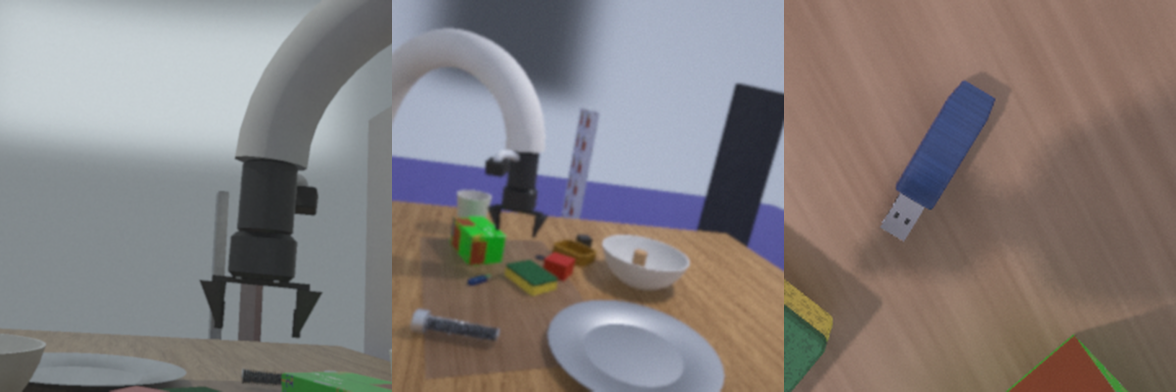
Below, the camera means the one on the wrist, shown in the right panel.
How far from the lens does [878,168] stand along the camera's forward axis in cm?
20.6

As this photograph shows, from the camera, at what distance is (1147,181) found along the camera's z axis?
21.5cm

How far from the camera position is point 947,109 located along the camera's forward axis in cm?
19.6

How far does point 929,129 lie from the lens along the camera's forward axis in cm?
20.0

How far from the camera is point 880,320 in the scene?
212 millimetres

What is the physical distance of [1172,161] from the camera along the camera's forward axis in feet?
0.706

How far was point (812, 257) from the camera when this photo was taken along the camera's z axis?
20.7cm
